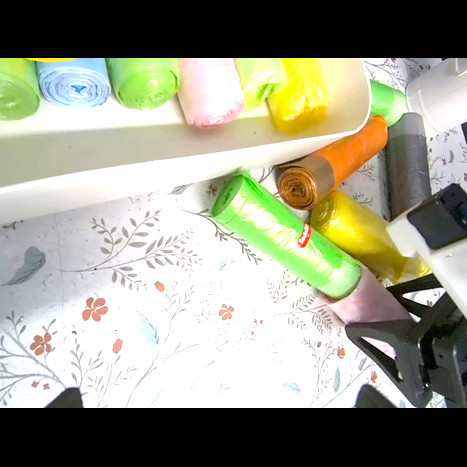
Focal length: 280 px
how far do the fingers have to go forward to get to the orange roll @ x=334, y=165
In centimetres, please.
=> 20.1
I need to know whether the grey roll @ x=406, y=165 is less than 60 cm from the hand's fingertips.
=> yes
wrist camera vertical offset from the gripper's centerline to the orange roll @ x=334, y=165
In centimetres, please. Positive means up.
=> 3.3
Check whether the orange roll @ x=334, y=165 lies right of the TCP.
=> yes
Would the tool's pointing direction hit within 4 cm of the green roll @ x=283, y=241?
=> no
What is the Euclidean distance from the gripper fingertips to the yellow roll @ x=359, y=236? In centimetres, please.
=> 22.7
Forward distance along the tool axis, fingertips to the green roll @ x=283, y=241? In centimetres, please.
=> 14.2
